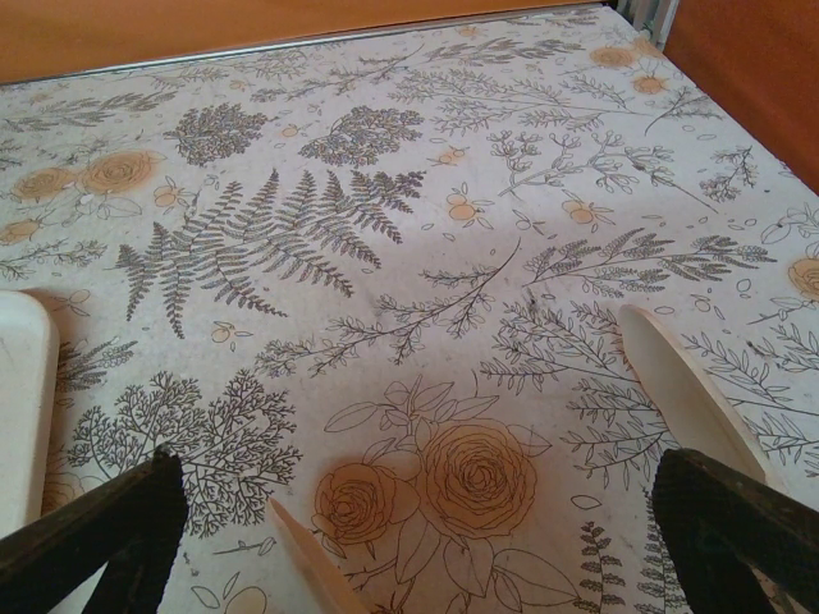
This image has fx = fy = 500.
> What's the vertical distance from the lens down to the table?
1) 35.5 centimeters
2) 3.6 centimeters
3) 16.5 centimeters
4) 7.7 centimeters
3
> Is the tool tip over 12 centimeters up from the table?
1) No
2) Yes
1
